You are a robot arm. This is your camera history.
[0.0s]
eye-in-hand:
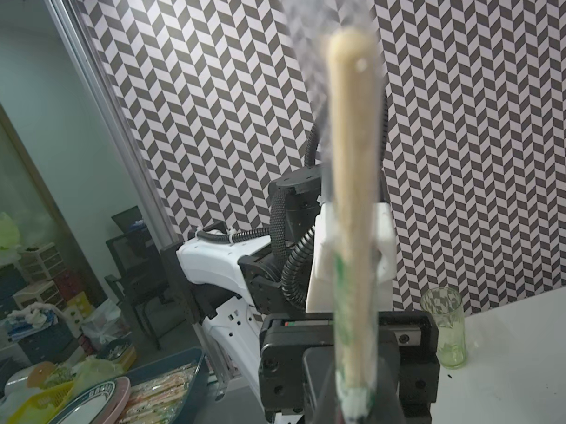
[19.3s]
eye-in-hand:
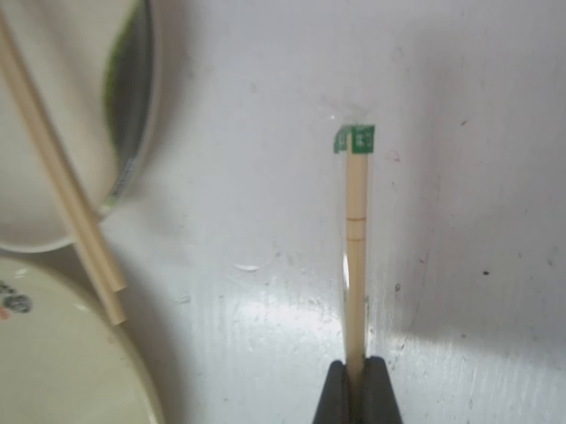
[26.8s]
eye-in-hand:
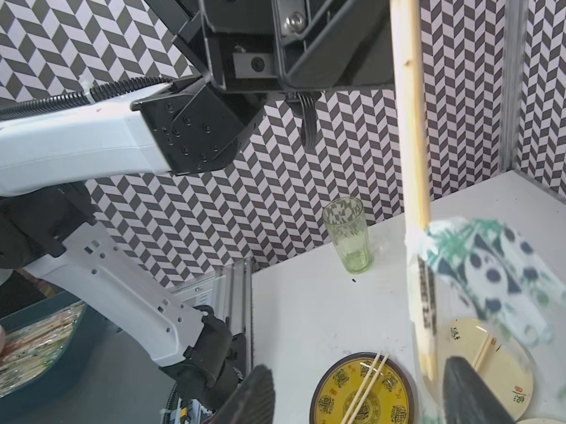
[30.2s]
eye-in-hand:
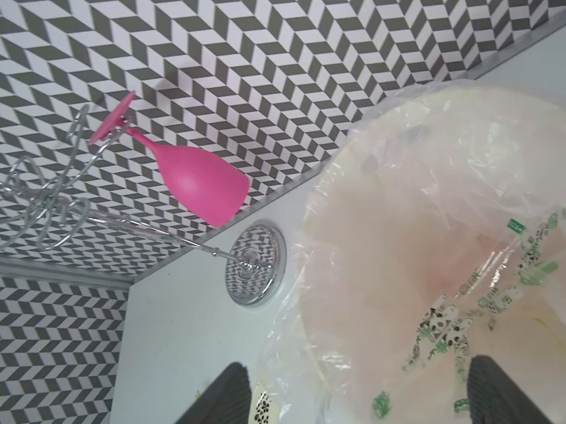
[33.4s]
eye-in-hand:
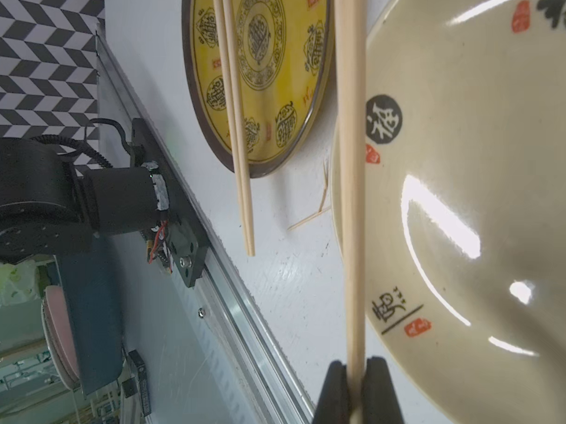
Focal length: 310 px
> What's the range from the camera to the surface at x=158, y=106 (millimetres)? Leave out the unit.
345
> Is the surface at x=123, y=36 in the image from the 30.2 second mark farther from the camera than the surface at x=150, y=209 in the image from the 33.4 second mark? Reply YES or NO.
YES
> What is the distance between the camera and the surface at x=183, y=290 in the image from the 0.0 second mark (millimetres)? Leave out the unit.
468
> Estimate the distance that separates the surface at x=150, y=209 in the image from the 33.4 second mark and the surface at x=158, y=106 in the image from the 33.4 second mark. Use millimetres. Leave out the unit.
100
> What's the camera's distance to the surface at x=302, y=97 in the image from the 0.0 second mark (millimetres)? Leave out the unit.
623
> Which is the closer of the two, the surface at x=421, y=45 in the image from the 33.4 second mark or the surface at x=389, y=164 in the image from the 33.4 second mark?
surface at x=421, y=45 in the image from the 33.4 second mark
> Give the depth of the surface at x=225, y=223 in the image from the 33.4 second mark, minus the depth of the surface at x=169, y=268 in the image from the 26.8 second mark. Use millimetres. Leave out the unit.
-521
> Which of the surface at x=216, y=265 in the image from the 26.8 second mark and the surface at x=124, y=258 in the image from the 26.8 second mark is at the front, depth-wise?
surface at x=124, y=258 in the image from the 26.8 second mark
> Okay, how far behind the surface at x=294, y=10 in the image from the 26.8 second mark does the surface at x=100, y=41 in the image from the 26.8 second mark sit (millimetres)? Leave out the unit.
449
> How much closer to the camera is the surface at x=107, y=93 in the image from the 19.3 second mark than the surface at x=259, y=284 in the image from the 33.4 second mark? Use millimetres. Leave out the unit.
101
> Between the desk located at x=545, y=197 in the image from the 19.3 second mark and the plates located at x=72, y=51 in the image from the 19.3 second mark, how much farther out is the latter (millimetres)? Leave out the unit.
55
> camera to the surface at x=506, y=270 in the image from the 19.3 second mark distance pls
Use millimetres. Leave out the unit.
94
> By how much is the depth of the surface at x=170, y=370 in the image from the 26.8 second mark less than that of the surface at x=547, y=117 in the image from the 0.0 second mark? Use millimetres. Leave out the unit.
105
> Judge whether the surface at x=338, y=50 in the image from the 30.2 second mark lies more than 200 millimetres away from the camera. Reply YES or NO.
YES
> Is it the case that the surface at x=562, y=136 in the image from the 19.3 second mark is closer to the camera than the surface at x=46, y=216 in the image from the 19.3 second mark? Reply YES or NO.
YES
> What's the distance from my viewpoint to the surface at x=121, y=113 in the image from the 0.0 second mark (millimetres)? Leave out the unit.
670
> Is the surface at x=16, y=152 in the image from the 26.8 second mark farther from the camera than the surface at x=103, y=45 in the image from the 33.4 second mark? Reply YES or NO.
NO
